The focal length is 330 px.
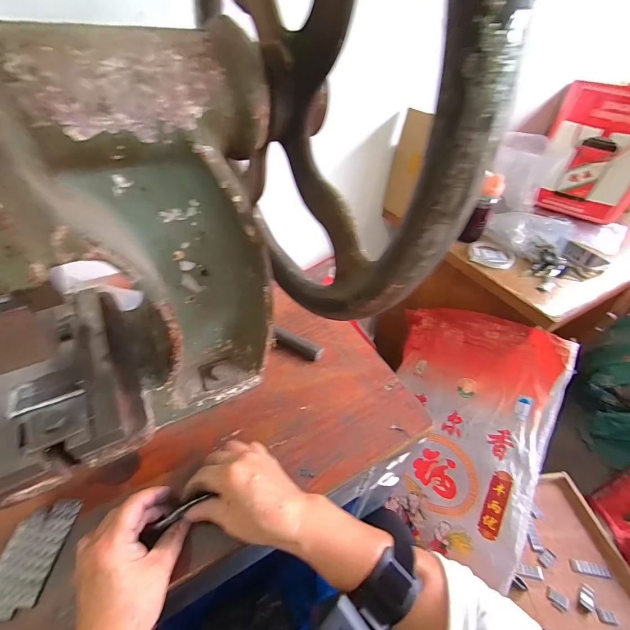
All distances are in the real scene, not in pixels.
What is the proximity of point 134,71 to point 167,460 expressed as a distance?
353mm

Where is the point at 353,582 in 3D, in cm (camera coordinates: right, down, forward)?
(3.1, 21.6, 26.6)

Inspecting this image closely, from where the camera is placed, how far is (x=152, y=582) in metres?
0.257

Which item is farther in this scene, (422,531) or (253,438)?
(422,531)

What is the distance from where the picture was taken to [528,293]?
635 millimetres

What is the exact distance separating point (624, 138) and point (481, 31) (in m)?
0.890

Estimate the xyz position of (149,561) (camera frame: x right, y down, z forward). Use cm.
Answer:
(-13.3, 19.8, 26.4)

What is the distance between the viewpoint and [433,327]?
81.9 centimetres

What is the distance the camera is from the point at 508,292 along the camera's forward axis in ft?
2.029

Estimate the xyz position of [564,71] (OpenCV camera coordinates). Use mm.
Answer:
(957, -933, 1258)

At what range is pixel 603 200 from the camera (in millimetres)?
811

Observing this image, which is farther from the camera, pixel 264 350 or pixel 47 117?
pixel 264 350

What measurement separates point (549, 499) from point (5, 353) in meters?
1.159

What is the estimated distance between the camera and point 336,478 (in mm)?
366

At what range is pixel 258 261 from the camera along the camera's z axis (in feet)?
1.113

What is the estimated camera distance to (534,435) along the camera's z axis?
68.1cm

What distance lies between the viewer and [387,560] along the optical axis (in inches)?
10.73

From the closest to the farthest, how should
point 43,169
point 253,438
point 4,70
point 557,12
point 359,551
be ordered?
point 4,70, point 43,169, point 359,551, point 253,438, point 557,12

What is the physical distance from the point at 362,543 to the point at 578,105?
100.9 cm

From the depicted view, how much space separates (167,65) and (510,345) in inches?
28.75

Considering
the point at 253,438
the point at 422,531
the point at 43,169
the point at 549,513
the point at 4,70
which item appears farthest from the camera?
the point at 549,513

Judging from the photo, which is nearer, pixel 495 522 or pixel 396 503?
pixel 495 522

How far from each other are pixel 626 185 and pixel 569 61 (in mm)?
825
